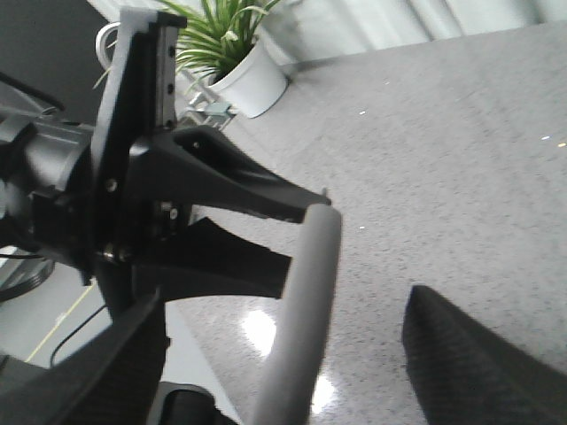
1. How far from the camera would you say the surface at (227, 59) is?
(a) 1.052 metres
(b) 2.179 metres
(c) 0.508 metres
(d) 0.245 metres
a
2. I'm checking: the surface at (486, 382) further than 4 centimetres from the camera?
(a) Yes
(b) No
a
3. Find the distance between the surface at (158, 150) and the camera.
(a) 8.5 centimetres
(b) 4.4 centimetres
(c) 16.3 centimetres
c
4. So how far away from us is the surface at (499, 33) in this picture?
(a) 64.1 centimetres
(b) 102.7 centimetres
a
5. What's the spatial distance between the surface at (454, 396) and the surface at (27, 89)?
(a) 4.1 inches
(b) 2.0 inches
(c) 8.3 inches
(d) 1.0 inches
c
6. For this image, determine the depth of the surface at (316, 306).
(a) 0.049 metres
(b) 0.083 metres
b
